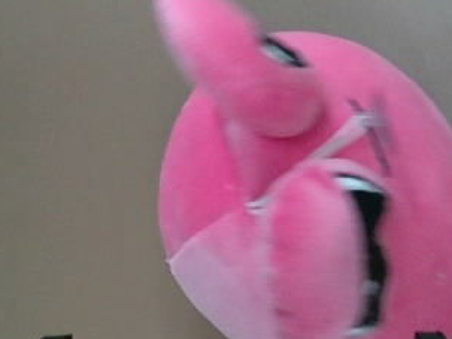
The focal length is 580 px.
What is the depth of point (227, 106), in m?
0.19
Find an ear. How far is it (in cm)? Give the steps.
Position in the image: (264, 85)
Edges: (156, 0), (312, 124)
Apparent size = √((312 - 156)² + (124 - 0)²) = 199 px
Actual size ≈ 6.8 cm
Distance from the camera = focal length · actual size / apparent size = 580 · 6.8 / 199 = 19.8 cm
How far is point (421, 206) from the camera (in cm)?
22.5
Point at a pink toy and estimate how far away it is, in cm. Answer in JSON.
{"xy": [324, 227], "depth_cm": 16.3}
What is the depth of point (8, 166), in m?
0.49
